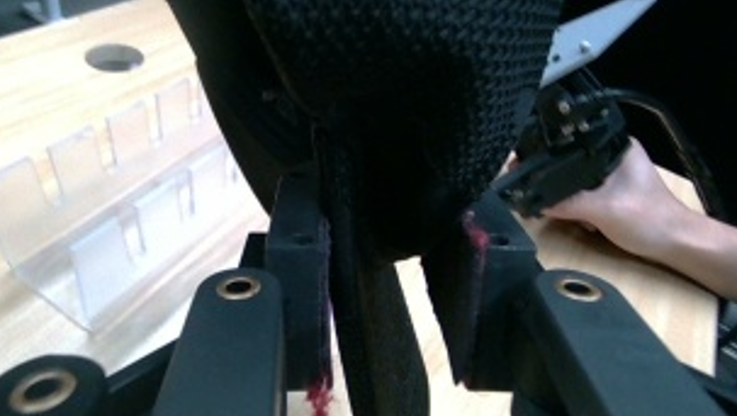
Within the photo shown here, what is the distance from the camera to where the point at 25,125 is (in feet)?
1.19

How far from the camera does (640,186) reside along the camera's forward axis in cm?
38.7

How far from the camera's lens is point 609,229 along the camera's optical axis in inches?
15.50

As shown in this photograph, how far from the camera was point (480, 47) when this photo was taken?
0.07 meters

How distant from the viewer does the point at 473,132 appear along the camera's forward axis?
7.5cm

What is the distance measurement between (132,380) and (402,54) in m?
0.05

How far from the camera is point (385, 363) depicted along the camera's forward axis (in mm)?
96

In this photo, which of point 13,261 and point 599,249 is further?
point 599,249

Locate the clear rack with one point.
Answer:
[113,200]

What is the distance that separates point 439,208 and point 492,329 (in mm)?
20

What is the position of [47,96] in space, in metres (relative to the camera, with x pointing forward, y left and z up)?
(0.393, 0.256, 0.089)

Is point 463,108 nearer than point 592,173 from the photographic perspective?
Yes

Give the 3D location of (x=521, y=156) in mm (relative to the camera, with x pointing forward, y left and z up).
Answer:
(395, -112, 38)

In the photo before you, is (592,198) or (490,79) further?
(592,198)

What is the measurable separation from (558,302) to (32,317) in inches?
11.21

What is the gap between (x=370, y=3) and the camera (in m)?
0.06

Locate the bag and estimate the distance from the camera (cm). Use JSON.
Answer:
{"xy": [395, 40], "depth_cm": 6.4}

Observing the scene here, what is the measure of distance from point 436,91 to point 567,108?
0.30 metres

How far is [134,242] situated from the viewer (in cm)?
27.4
